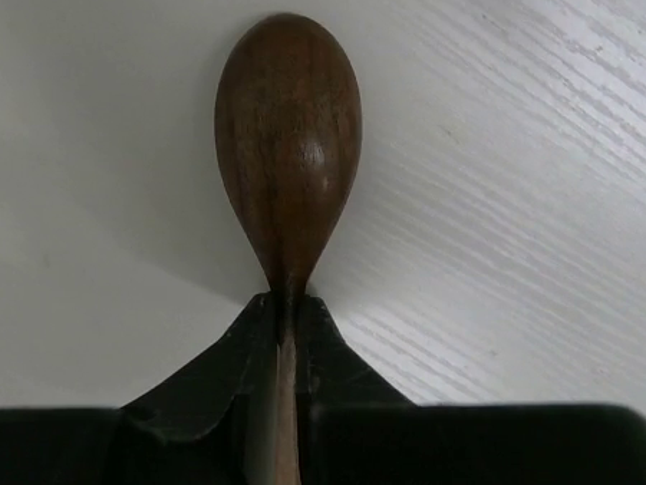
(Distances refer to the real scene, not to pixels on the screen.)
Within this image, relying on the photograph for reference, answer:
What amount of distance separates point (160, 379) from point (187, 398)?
0.091 metres

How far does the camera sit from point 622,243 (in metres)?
0.141

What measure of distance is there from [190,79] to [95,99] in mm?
24

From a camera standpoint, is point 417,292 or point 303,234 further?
point 417,292

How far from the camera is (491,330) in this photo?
153 mm

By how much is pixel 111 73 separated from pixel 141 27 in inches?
0.51

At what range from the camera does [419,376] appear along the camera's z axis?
0.524 feet

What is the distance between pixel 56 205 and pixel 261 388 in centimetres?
7.9

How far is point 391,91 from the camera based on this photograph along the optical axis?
0.419 feet

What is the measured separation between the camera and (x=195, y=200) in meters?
0.140

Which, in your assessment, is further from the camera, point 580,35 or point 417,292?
point 417,292

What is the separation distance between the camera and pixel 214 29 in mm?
124

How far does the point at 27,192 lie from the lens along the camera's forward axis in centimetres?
14.1

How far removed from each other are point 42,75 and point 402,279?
101 mm

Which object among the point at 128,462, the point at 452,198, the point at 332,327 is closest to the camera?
the point at 128,462

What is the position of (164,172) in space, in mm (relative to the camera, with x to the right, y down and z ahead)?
(-39, -17, 138)

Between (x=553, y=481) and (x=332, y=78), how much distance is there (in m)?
0.101

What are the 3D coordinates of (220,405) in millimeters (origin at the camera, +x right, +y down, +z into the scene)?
(-14, 22, 77)

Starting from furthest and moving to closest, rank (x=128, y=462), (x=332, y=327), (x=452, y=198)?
(x=452, y=198) → (x=332, y=327) → (x=128, y=462)

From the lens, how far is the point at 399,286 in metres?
0.148

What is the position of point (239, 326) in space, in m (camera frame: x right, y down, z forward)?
(-0.017, 0.017, 0.116)

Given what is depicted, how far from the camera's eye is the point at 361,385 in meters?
0.085
